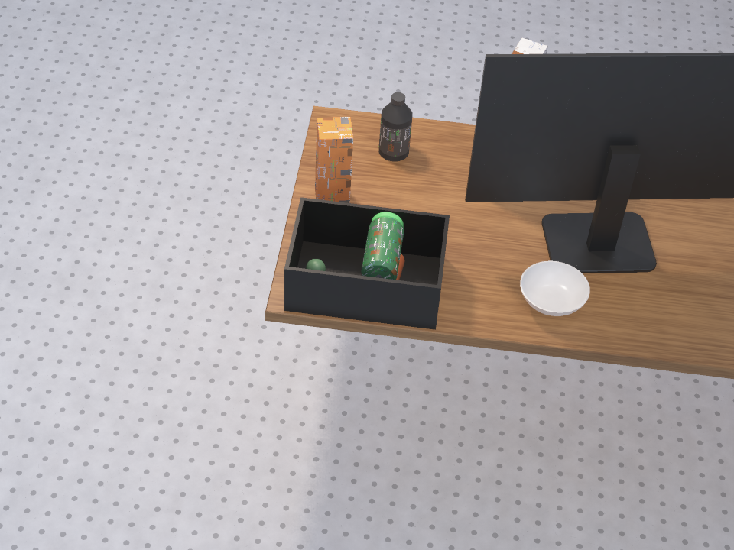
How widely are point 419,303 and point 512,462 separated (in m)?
0.809

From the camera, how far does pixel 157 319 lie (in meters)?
3.453

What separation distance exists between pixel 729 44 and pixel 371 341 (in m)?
1.782

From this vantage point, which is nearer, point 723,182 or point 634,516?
point 723,182

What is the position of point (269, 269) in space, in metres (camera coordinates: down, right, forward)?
(-0.016, -0.264, 3.595)

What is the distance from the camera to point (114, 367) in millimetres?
3339

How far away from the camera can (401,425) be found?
3.260 metres

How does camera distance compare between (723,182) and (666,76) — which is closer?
(666,76)

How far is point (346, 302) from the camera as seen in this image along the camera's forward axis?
2567 millimetres

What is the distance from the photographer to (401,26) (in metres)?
4.366

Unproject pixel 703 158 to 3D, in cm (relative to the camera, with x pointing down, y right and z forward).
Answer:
(-22.9, 66.1, 260.9)

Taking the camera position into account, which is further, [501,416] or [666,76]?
[501,416]

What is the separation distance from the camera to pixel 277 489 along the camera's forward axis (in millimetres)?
3116

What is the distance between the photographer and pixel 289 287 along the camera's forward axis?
2.555 metres

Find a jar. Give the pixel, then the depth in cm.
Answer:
(383, 247), 254.4 cm

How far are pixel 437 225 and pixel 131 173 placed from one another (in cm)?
144.5

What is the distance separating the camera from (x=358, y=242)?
2.717 m

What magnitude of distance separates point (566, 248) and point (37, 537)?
1.350 metres

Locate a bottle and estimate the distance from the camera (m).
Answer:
(395, 129), 2.851 m
